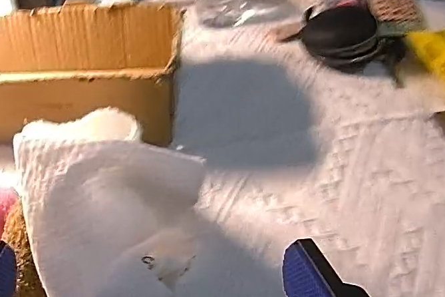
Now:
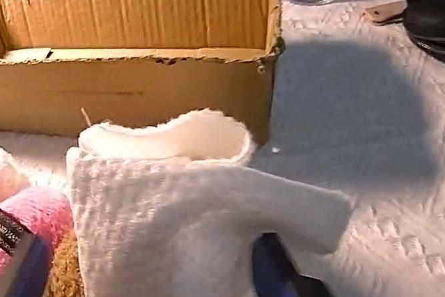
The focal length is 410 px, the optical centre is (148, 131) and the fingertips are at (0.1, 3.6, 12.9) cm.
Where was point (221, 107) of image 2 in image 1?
[121, 107]
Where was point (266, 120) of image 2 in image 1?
[169, 124]
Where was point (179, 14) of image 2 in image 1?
[104, 42]
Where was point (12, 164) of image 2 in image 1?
out of view
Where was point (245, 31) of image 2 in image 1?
[156, 54]
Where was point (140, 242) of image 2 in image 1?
[60, 187]
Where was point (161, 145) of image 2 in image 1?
[75, 131]
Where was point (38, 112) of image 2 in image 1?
out of view
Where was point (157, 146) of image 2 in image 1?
[72, 131]
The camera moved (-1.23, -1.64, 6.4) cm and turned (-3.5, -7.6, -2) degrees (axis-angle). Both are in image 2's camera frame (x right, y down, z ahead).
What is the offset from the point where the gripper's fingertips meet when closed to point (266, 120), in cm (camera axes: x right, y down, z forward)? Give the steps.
Match in image 1: (169, 124)
Lens distortion: too large to triangulate
Estimated depth ≈ 22.4 cm
Right of the camera ≈ 6.6 cm
Down from the camera ≈ -0.6 cm
From the fingertips = (right, down, depth) − fingertips = (6.6, -0.6, 22.4) − (0.1, 3.6, 12.9) = (6.5, -4.2, 9.5) cm
Would the fingertips close on that exact spot? no
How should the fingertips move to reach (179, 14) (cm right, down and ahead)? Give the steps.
Match in image 1: (104, 42)
Lens distortion: too large to triangulate
Estimated depth ≈ 32.0 cm
Right of the camera ≈ 2.5 cm
Down from the camera ≈ -9.3 cm
From the fingertips = (right, down, depth) − fingertips = (2.5, -9.3, 32.0) − (0.1, 3.6, 12.9) = (2.4, -12.9, 19.1) cm
Would the fingertips close on that exact spot? no
